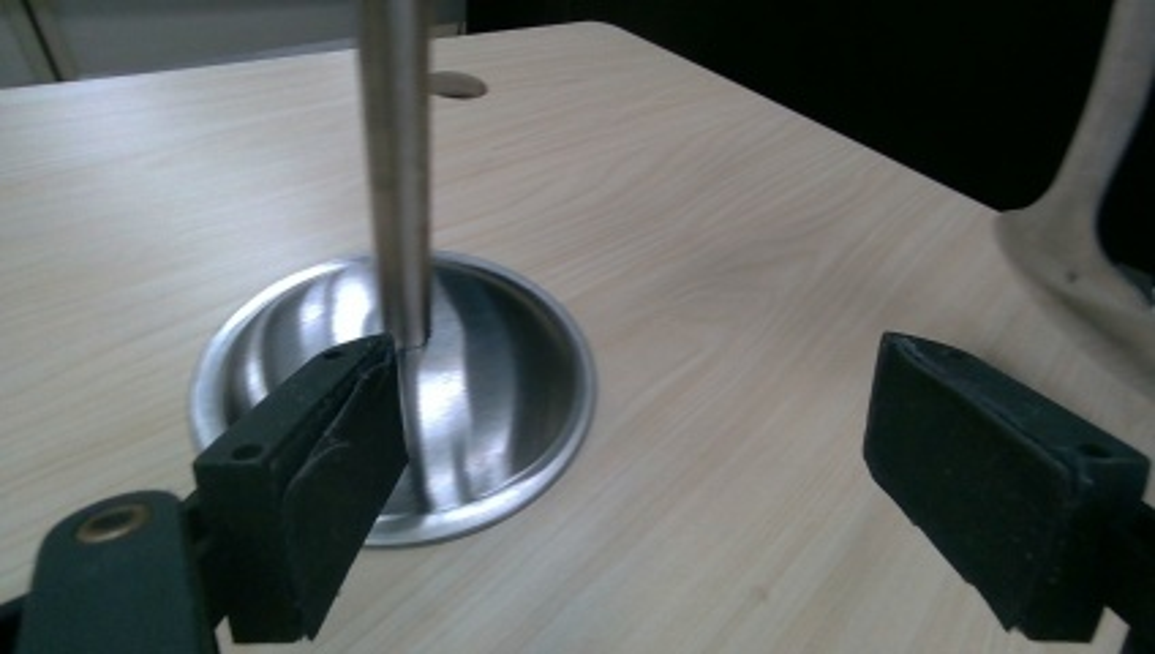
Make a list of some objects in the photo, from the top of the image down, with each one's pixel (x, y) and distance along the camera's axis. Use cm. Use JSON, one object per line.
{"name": "metal rod", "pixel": [393, 34], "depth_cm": 13.9}
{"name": "silver metal bowl", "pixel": [499, 399], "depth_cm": 22.5}

